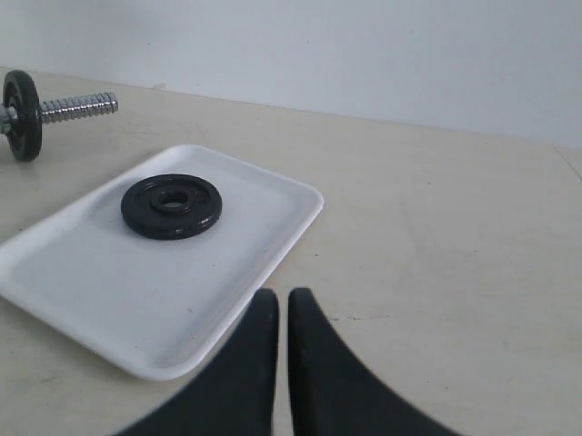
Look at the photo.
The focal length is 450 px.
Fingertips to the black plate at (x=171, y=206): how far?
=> 0.339 m
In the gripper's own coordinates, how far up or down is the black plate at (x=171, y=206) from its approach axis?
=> down: 0.088 m
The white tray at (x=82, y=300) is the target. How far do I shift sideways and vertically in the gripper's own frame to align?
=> left: 0.151 m and down: 0.116 m
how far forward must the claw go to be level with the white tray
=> 0.188 m
